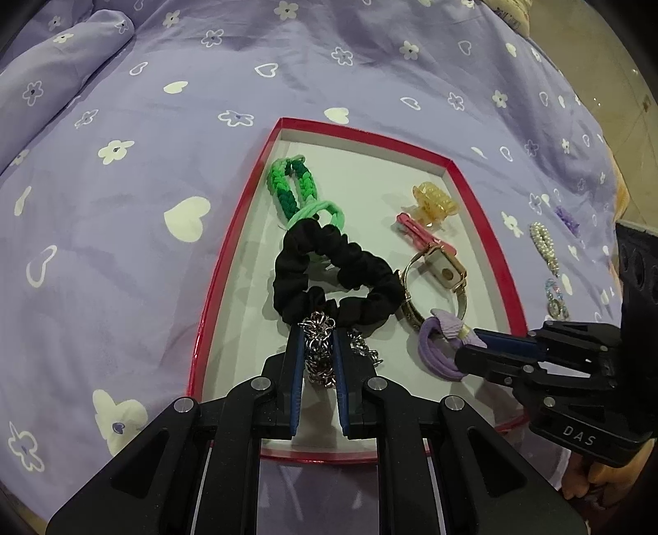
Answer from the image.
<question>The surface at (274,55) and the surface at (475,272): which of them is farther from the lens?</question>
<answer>The surface at (274,55).</answer>
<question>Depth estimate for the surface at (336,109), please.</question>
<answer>12.2 inches.</answer>
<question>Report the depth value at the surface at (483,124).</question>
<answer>15.1 inches.</answer>
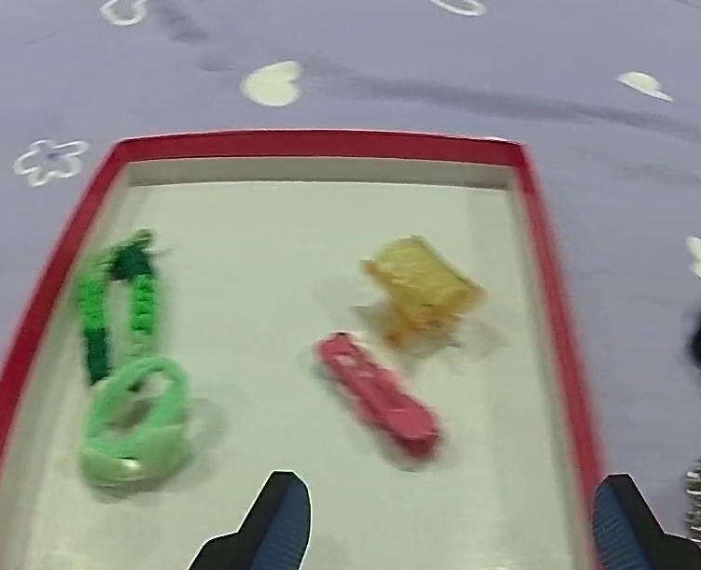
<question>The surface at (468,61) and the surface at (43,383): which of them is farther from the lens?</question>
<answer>The surface at (468,61).</answer>
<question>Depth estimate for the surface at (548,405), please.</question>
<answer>8.1 inches.</answer>
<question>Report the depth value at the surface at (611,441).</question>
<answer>7.7 inches.</answer>
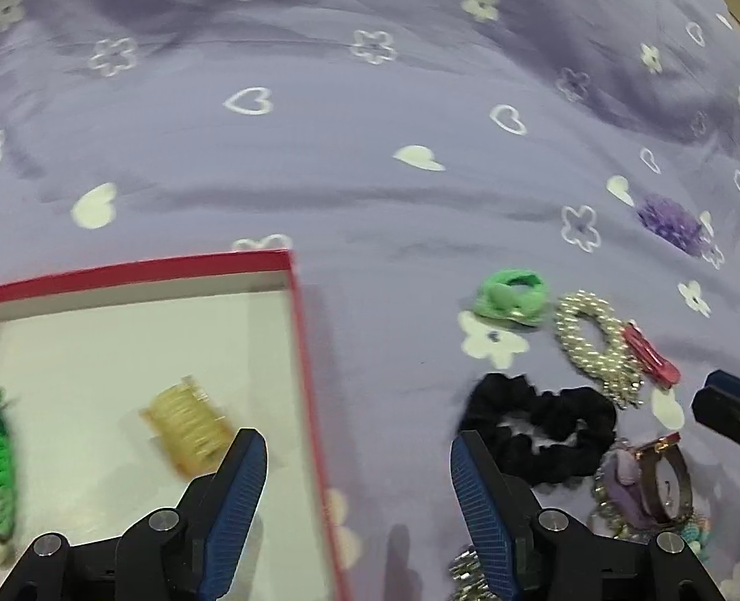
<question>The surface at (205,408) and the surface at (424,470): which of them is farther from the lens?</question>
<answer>The surface at (424,470).</answer>
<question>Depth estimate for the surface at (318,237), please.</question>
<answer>10.2 inches.</answer>
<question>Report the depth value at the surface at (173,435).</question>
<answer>5.9 inches.</answer>
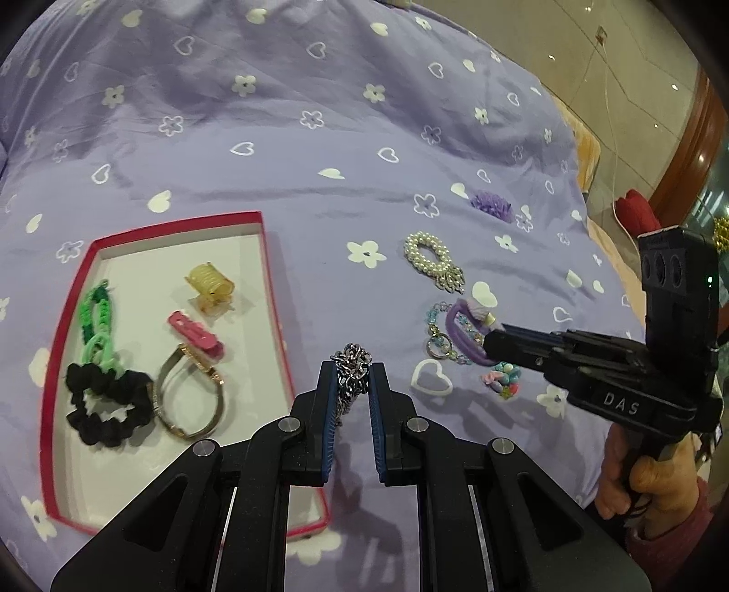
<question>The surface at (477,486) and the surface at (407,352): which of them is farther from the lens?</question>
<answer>The surface at (407,352).</answer>
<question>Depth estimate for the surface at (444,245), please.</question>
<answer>13.4 inches.</answer>
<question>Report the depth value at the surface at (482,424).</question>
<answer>7.6 inches.</answer>
